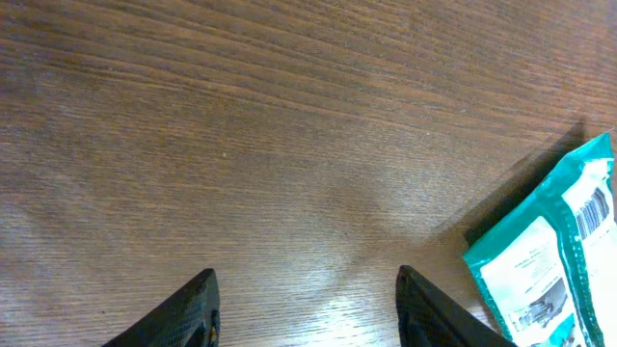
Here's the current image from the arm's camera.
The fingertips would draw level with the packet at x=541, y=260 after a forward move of 9.5 cm.
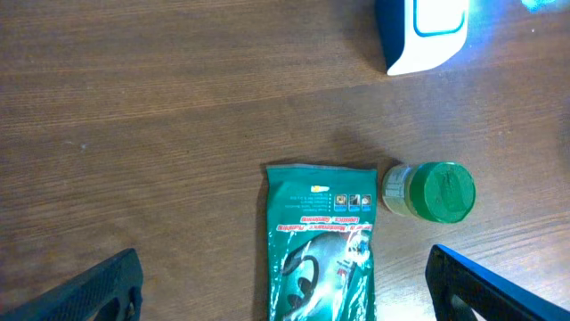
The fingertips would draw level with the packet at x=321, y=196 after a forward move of 21.6 cm.
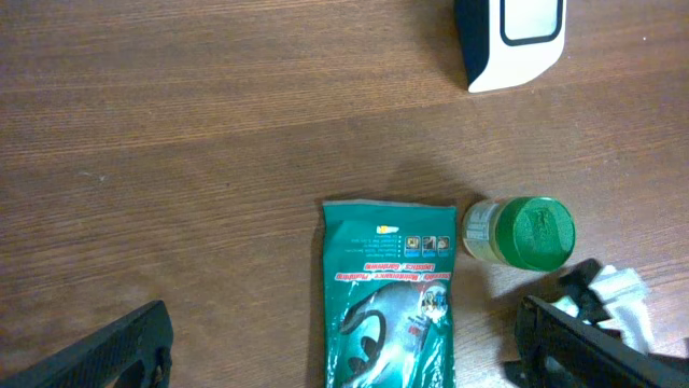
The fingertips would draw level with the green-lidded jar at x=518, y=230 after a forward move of 18.5 cm.
